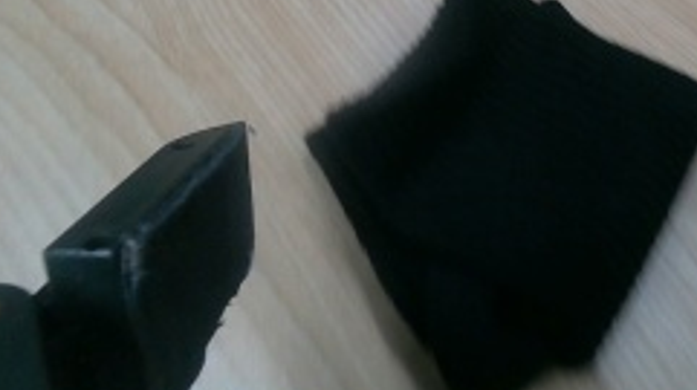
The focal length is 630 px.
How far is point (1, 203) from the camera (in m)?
0.16
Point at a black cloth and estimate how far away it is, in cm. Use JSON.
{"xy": [507, 157], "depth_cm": 15.8}
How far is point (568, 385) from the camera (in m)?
0.14
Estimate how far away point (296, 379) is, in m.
0.14
